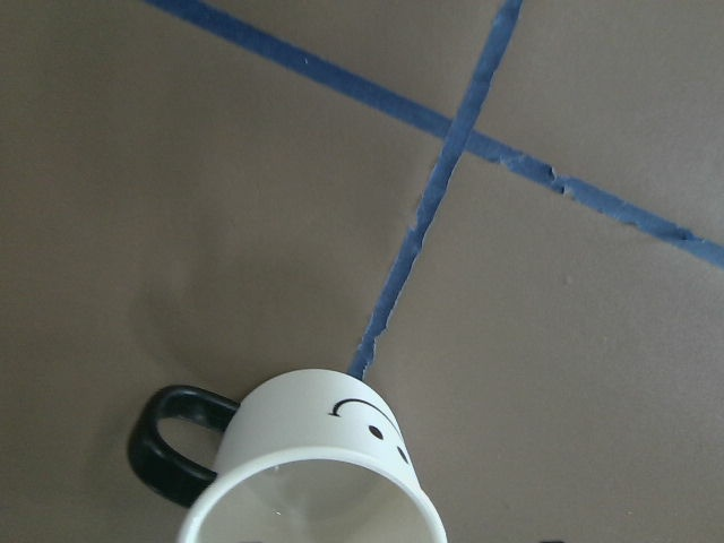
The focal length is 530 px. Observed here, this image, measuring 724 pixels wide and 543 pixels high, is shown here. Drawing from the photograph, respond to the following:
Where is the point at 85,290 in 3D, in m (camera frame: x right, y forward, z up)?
(-0.129, 0.245, -0.007)

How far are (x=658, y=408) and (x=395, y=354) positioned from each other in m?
0.150

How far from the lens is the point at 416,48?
0.236 metres

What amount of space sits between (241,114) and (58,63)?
0.079 m

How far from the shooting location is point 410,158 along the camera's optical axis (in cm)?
24.6

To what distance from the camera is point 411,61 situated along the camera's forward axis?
237 millimetres

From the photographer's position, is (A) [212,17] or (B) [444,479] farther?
(B) [444,479]

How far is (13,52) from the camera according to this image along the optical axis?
0.727ft

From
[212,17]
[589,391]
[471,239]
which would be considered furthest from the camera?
[589,391]

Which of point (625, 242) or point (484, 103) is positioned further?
point (625, 242)

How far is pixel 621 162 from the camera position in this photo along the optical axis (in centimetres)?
25.6

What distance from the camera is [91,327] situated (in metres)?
0.249

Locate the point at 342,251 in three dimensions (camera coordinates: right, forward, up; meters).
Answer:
(-0.010, 0.252, 0.011)

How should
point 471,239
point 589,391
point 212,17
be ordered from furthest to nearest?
point 589,391 > point 471,239 > point 212,17

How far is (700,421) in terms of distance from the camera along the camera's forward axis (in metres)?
0.291

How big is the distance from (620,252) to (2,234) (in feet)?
0.964

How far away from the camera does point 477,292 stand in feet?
0.863

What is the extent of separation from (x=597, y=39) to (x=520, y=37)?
0.121ft

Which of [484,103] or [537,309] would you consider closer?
[484,103]

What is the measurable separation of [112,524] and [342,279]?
17.3cm

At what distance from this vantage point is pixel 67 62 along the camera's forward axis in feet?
0.735

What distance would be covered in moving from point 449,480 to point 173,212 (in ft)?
0.648

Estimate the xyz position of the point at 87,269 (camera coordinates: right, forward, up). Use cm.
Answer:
(-12.7, 24.3, 0.2)
